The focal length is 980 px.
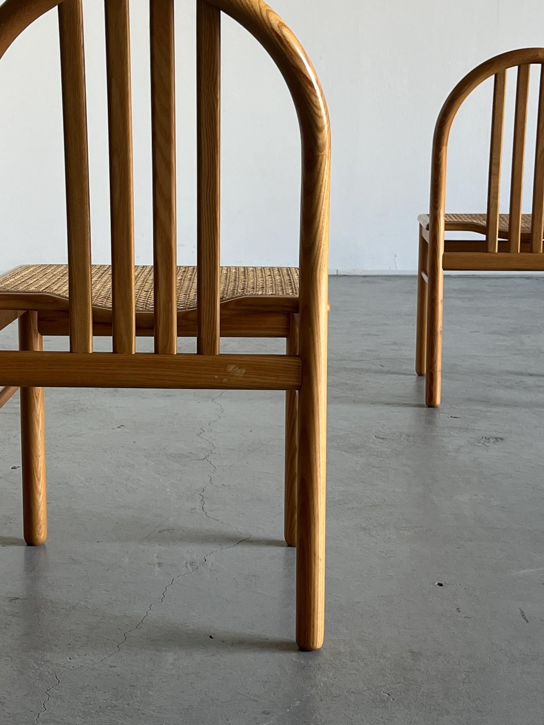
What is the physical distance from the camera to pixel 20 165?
14.4 feet

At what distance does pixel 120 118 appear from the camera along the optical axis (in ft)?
3.57

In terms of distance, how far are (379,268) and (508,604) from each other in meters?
3.32

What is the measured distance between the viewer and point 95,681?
1115 mm

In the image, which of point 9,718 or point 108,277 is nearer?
point 9,718

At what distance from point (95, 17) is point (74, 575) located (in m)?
3.45

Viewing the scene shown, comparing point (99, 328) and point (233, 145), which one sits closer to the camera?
point (99, 328)

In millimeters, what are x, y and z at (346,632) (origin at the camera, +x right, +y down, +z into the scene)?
(93, 336, 1234)

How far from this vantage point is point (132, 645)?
1199 mm

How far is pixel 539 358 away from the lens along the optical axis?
110 inches

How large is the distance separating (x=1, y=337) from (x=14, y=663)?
6.58 feet

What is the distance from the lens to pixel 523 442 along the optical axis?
203 centimetres

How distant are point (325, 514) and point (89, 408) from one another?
100 cm

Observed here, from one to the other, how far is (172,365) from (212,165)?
0.24 m

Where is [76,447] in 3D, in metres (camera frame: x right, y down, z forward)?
(-0.40, 0.17, 1.99)

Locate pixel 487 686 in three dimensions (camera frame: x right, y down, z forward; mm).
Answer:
(240, 361, 1108)

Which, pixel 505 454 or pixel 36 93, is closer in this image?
pixel 505 454

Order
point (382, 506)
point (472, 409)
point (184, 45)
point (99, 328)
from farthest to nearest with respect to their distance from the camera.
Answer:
point (184, 45) > point (472, 409) > point (382, 506) > point (99, 328)

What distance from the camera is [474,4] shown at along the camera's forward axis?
432 centimetres

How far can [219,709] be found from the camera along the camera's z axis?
3.47 ft

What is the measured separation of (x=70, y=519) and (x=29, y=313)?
0.41 metres

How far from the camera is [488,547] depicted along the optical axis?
1.50 m

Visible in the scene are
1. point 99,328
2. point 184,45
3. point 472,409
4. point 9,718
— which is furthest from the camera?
point 184,45
